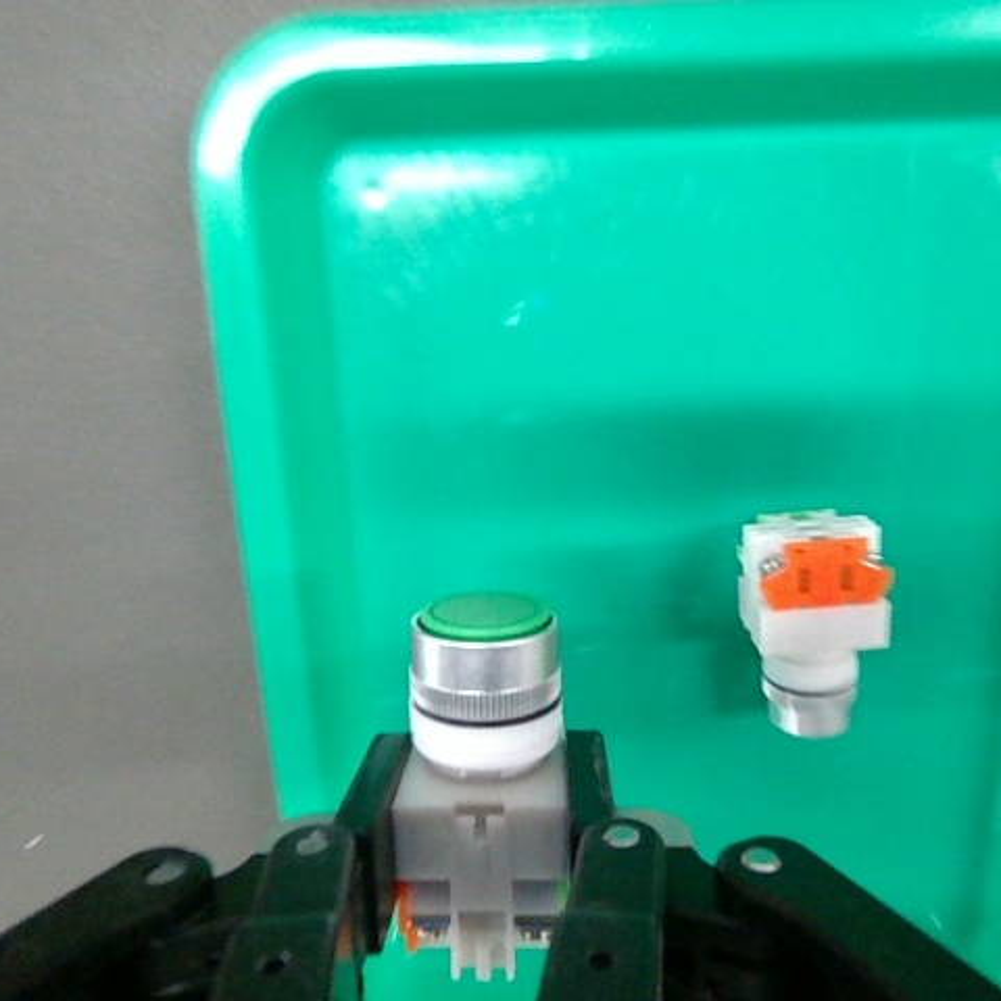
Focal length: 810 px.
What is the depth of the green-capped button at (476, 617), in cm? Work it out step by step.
True size ≈ 2.5 cm
Edge pixels: (420, 617), (551, 617)
Size in the image = 551 - 420 = 131 px
Distance = focal length · true size / size in the image = 810 · 2.5 / 131 = 15.5 cm
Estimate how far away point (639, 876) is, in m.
0.108
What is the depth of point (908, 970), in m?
0.089
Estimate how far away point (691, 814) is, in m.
0.280
